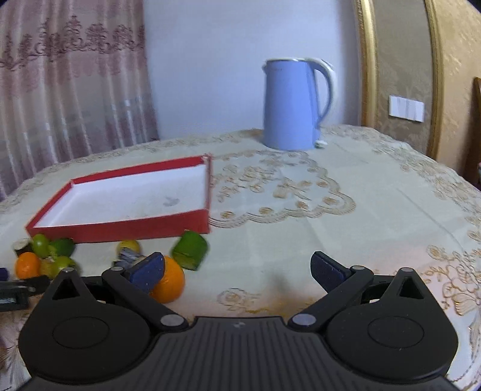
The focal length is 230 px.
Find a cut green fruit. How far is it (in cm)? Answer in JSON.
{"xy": [191, 249], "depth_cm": 20.4}
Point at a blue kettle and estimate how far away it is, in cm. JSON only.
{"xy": [293, 118], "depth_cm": 48.6}
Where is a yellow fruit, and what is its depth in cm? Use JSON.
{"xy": [132, 244], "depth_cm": 21.9}
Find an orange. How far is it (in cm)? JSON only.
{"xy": [169, 288], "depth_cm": 16.8}
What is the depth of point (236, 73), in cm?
102.1
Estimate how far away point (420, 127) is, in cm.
69.1
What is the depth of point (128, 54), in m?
1.023
